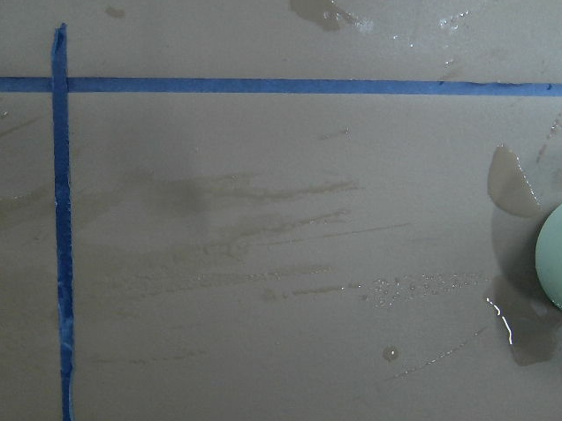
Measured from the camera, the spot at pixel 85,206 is 28 cm away.
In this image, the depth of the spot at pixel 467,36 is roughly 31 cm.
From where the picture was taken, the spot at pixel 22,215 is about 27 cm away.
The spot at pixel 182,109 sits 28 cm from the camera.
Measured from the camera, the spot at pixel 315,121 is 30 cm away.
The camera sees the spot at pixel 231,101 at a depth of 29 cm.
